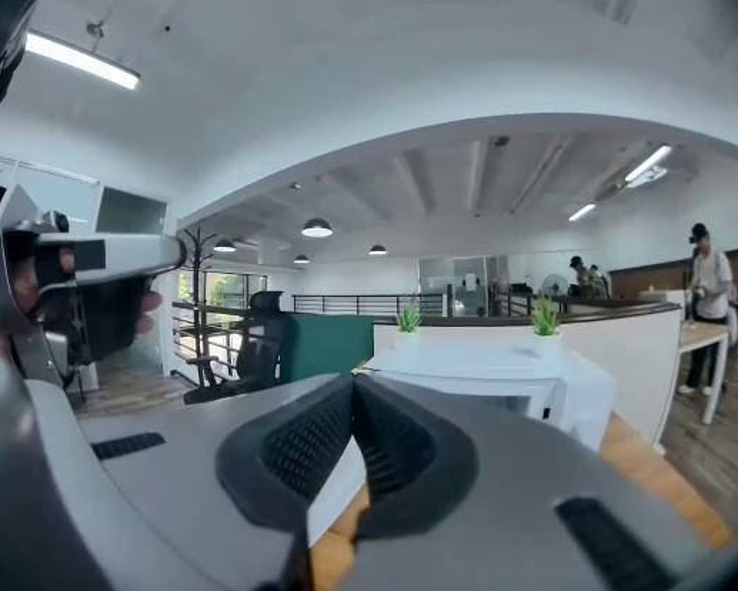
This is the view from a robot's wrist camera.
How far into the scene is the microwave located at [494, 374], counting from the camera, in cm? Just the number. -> 34.3
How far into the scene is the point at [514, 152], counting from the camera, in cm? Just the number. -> 263.7
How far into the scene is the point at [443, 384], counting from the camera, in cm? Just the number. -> 35.9
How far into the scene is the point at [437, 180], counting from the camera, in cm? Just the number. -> 389.2
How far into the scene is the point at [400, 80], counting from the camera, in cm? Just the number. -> 103.8
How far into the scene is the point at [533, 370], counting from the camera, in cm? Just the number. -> 33.3
